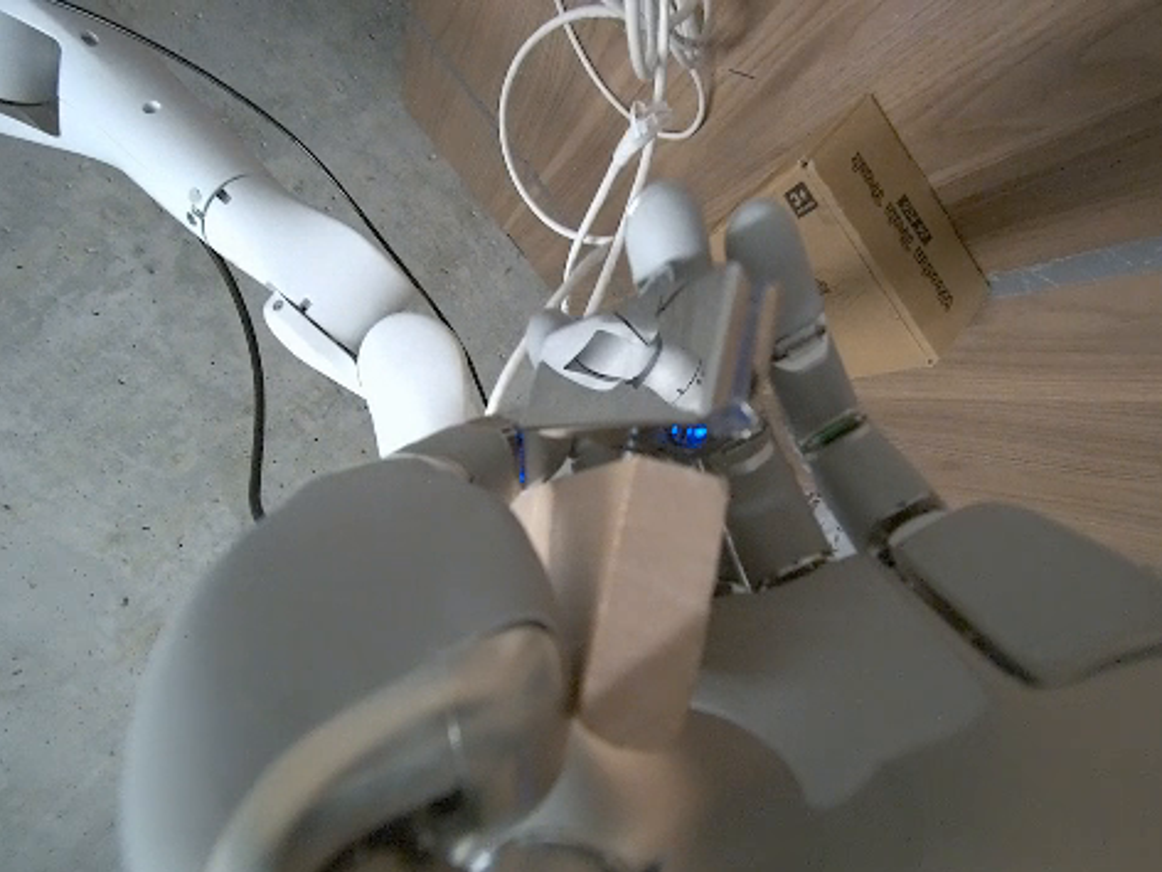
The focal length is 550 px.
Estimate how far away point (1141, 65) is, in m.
0.241
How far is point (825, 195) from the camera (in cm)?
32.3
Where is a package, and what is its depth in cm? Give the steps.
Pixel: (902, 282)
Edges: (810, 144), (936, 359)
Span in the image = √((936 - 810)² + (359 - 144)²) = 249 px
Real span ≈ 14.4 cm
Distance = focal length · real span / span in the image = 550 · 14.4 / 249 = 31.8 cm
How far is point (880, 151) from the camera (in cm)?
33.1
